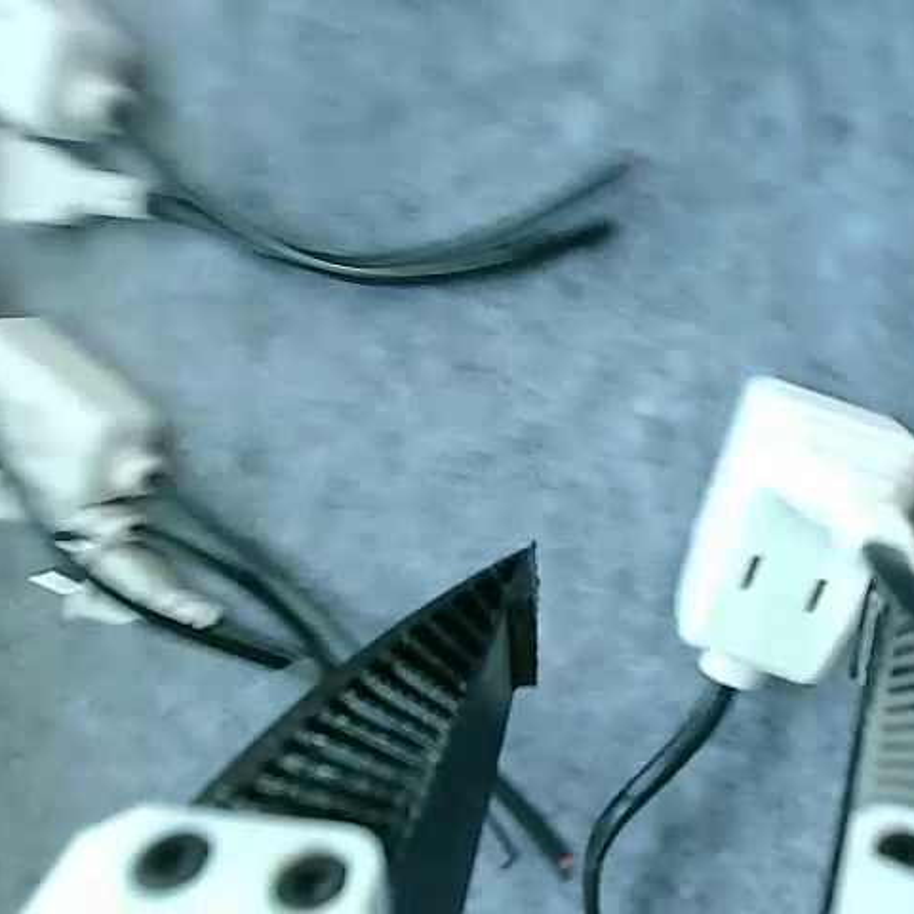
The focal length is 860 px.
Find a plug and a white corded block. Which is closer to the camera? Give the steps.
Plug: pixel (815, 475), depth ~ 14.4 cm
White corded block: pixel (46, 61), depth ~ 18.8 cm
Depths: 14.4 < 18.8
Answer: plug
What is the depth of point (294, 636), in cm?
21.8
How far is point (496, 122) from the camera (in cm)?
17.3
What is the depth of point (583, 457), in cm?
18.1
